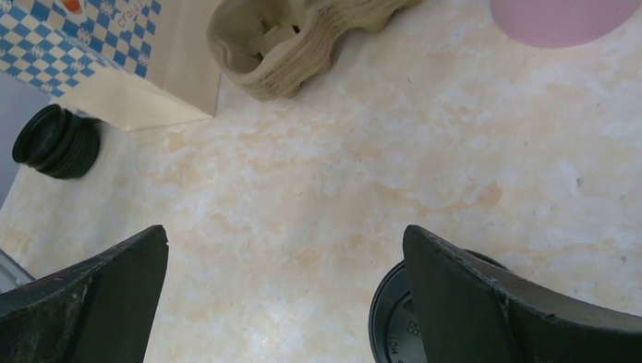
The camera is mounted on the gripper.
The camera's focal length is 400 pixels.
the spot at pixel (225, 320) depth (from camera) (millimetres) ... 380
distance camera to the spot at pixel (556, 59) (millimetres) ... 320
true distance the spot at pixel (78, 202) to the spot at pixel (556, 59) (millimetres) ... 569
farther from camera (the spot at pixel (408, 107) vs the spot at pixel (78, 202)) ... spot at pixel (78, 202)
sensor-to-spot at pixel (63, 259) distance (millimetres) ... 512
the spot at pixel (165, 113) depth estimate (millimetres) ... 463
